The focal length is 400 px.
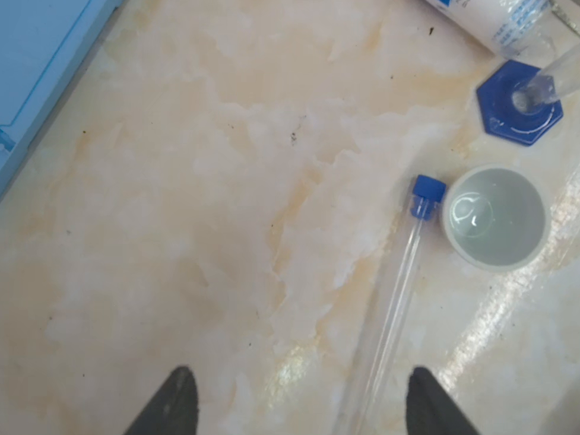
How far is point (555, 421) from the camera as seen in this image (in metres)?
0.212

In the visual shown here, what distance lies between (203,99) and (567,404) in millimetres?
244

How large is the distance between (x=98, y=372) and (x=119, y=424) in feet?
0.095

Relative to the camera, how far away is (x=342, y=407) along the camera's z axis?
0.225m

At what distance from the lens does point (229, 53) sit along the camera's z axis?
228mm

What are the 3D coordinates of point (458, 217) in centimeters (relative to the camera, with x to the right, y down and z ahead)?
(8.9, -0.1, 21.1)

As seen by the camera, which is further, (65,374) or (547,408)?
(65,374)

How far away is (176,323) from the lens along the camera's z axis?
0.236 m

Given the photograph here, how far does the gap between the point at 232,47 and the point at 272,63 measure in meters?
0.026

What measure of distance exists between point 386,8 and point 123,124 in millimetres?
168

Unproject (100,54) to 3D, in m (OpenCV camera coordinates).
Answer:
(-0.117, -0.095, 0.238)

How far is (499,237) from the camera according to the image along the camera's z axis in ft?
0.643

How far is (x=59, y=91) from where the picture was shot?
228 millimetres

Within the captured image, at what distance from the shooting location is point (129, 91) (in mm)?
236

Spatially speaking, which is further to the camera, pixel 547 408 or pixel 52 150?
pixel 52 150

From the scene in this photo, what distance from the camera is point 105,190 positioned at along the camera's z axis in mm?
240

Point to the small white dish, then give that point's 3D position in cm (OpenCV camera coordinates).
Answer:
(495, 217), at (10.5, -0.1, 20.3)

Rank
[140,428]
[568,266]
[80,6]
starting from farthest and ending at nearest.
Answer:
1. [80,6]
2. [568,266]
3. [140,428]
